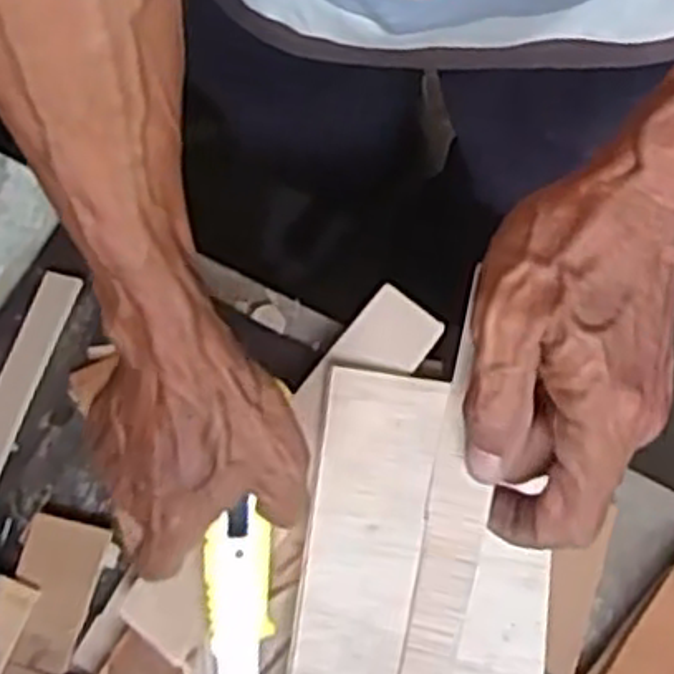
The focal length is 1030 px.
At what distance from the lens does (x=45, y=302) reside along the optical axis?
0.584m

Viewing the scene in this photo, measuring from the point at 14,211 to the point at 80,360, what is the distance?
0.322 ft

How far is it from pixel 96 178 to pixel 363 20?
0.158 m

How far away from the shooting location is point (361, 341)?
0.575 meters

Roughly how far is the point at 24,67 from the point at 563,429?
0.215 meters

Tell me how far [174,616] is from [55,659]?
0.068m

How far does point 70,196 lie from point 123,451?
13.4cm

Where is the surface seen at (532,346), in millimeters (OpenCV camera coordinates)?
(62, 3, 326)

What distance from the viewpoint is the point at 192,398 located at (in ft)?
1.472

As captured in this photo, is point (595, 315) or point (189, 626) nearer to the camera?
point (595, 315)

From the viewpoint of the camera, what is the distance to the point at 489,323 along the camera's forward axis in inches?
12.83

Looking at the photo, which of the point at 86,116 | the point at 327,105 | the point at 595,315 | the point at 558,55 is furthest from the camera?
the point at 327,105

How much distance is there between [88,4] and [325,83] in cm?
29.0

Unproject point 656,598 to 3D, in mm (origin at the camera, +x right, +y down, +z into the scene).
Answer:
(166, 134, 550)

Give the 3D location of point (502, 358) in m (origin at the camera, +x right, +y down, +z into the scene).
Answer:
(0.053, 0.006, 0.329)

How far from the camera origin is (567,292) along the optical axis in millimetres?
320

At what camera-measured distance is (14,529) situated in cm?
56.9

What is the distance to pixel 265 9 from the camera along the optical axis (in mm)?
512

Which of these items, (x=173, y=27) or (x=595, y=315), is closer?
(x=595, y=315)

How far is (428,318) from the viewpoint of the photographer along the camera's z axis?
0.580m

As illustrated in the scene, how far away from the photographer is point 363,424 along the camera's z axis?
560 mm

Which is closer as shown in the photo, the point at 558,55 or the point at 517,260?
the point at 517,260

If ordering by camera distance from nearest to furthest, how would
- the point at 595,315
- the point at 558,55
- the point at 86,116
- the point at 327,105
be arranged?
the point at 595,315, the point at 86,116, the point at 558,55, the point at 327,105
